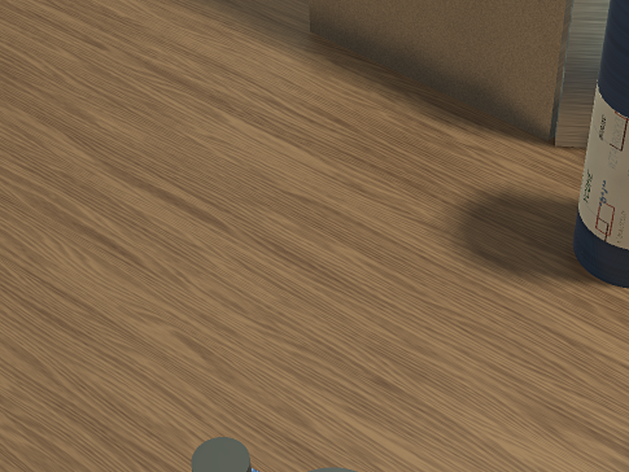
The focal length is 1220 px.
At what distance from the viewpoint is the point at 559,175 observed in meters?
1.015

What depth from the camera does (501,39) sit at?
40.05 inches

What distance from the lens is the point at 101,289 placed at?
3.089 ft

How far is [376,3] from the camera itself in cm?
109.3

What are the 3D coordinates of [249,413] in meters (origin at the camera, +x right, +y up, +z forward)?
(-0.045, -0.124, 0.850)

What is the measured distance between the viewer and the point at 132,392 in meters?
0.868

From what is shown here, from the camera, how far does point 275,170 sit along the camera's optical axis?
103.4 cm

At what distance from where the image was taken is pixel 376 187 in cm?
101.4

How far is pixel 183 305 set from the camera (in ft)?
3.040

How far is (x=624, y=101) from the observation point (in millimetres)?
816
